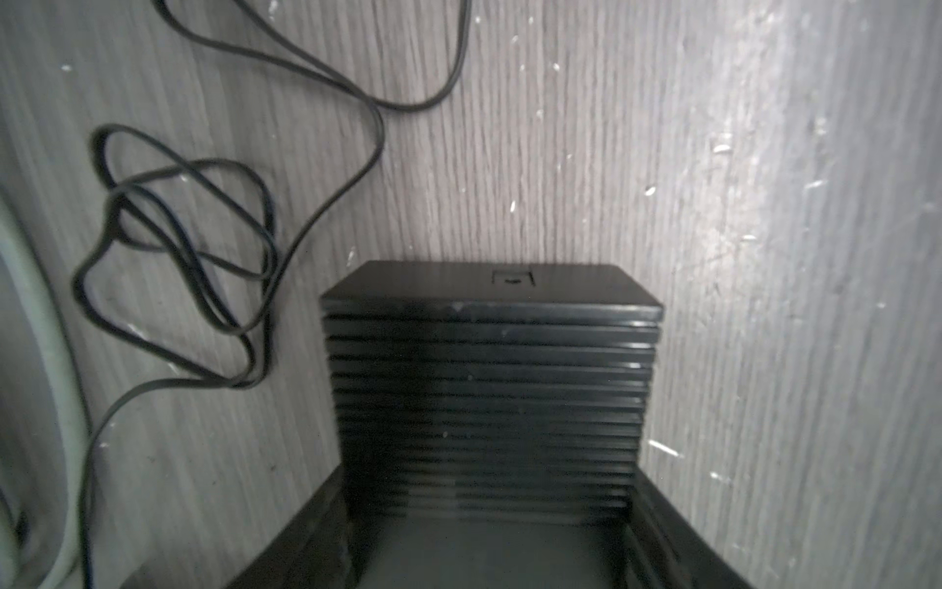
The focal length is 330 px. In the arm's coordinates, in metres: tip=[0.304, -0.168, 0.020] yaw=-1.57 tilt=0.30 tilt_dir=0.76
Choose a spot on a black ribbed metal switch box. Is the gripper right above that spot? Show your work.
Black ribbed metal switch box: pixel (492, 364)
Where the gripper would land: (479, 472)
Offset right in the picture ≈ 0.007 m
Offset up in the picture ≈ 0.041 m
Picture right, in the arm's axes = (cos(yaw), sin(yaw)) = (cos(-1.57), sin(-1.57)) = (0.001, -1.000)
Picture up, in the arm's axes = (-sin(yaw), cos(yaw)) = (1.000, 0.001)
Move = offset right · picture right + offset up · picture up = 0.007 · (0.001, -1.000) + 0.041 · (1.000, 0.001) = (0.041, -0.007) m
New position = tip + move = (0.304, -0.168) + (0.041, -0.007) = (0.345, -0.175) m
Distance to move = √(0.041² + (-0.007)²) = 0.042 m
Lined up (within 0.02 m)? 0.042 ≥ 0.02, so no
